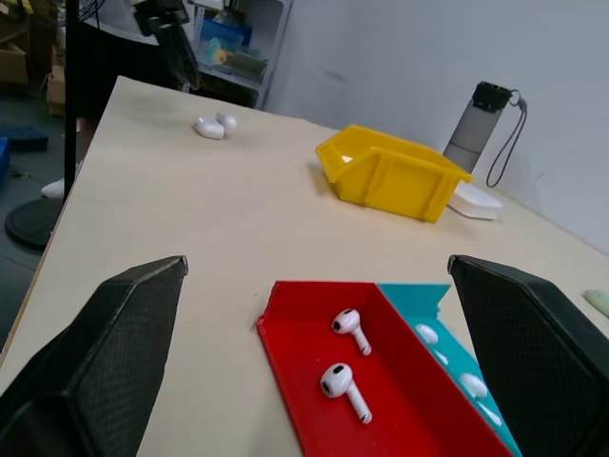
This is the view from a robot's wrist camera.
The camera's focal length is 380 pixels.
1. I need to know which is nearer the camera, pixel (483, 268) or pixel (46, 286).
Pixel (483, 268).
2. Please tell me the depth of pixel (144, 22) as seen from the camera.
494 mm.
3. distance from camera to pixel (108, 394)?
60 mm.
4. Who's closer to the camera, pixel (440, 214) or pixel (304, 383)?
Pixel (304, 383).
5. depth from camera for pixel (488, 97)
696 mm.
